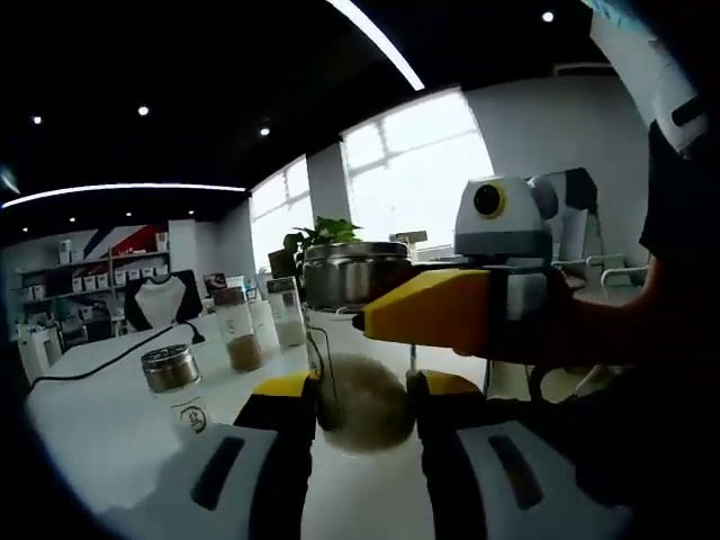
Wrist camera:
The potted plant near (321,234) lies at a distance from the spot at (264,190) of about 3.43 meters.
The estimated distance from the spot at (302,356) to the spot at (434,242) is 2.25 meters.
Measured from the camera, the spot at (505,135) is 1.75 meters away.
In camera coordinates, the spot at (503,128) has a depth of 1.74 meters.
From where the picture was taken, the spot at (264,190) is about 3.79 meters away.
